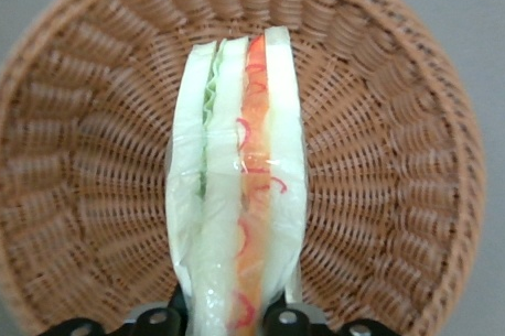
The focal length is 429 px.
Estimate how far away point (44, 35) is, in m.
0.23
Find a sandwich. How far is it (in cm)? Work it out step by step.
Position in the image: (237, 207)
Edge pixels: (167, 216), (305, 216)
Span in the image = 305 - 167 = 138 px
Physical span ~ 4.3 cm
Depth = focal length * physical span / span in the image = 429 * 4.3 / 138 = 13.4 cm
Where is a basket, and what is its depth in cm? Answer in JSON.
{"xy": [386, 155], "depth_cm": 28.4}
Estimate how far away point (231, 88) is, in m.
0.15
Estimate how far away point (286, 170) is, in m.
0.14
